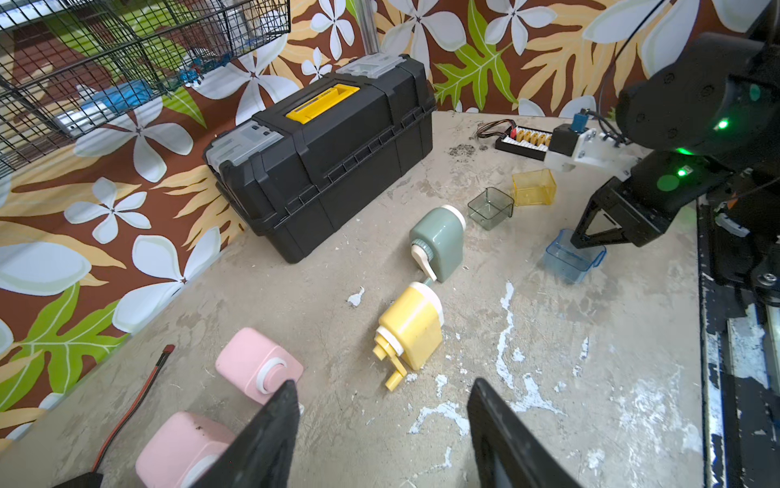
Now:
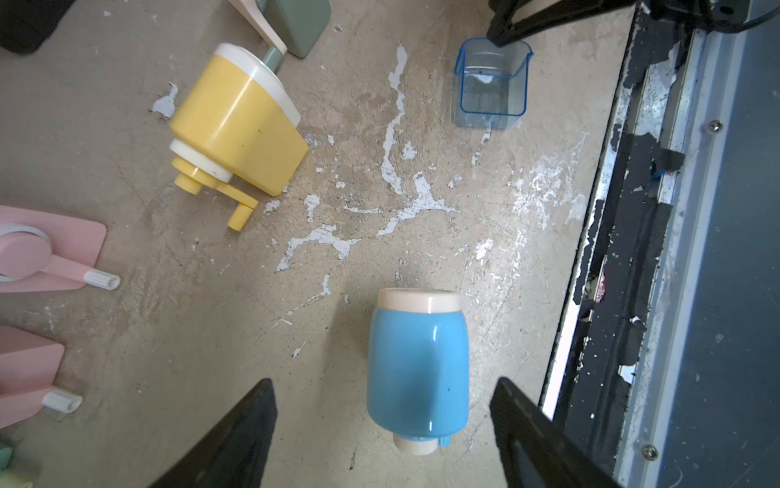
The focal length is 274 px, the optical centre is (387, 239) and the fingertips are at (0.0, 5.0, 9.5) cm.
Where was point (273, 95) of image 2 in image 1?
[437, 310]
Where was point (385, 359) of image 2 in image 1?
out of view
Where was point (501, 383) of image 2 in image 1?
out of view
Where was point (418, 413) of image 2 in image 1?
out of view
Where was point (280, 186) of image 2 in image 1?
[420, 364]
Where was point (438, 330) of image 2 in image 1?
out of view
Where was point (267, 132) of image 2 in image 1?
[429, 329]
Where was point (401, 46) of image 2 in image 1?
[509, 282]
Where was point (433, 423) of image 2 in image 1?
out of view
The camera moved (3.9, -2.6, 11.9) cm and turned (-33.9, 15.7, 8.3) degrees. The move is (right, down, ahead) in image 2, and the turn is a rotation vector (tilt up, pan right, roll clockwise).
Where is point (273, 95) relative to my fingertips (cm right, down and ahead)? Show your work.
In image 1: (437, 310)
Lens distortion: small
Corrected for the turn = (437, 310) rotated by (33.9, -15.7, -8.3) degrees = (357, 140)
Shift in x = 357 - 273 = 84 px
Pixels from centre = 357 - 387 = -30 px
Depth = (focal length × move right - pixels from centre × move ahead) / shift = (274 × 3.9 - (-30) × 11.9) / 84 = (1068.6 - (-357)) / 84 = 1425.6 / 84 = 17.0 cm
Right of the camera ≈ -7.1 cm
Down from the camera ≈ -8.4 cm
From the fingertips = (right, down, depth) - fingertips = (-7.1, -8.4, 17.0) - (0.0, 5.0, 9.5) = (-7.1, -13.4, 7.5) cm
If I closed now, would that point be between the fingertips? no
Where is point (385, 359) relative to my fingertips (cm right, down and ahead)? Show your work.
In image 1: out of view, so can't triangulate
Depth by eye ≈ 13.8 cm
Right of the camera ≈ -0.1 cm
Down from the camera ≈ 5.7 cm
From the fingertips = (right, down, depth) - fingertips = (-0.1, 5.7, 13.8) - (0.0, 5.0, 9.5) = (-0.1, 0.7, 4.3) cm
If I closed now, would that point be between the fingertips? no
